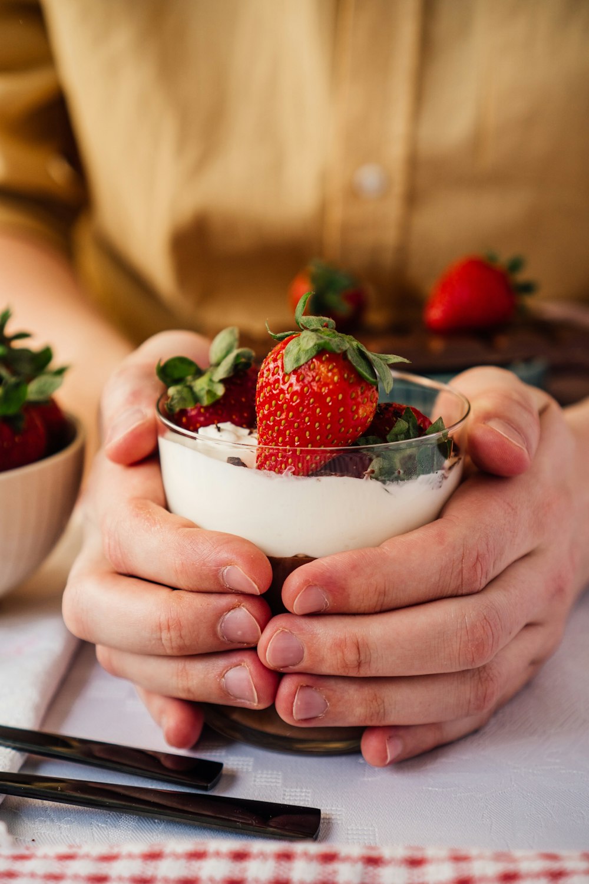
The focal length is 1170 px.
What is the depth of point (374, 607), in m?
0.364
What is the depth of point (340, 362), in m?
0.350
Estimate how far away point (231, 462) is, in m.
0.348
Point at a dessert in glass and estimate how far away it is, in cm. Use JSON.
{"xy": [316, 488], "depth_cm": 34.5}
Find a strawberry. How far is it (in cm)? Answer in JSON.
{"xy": [314, 393], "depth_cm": 34.6}
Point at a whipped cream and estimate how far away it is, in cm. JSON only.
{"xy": [291, 498], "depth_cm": 34.7}
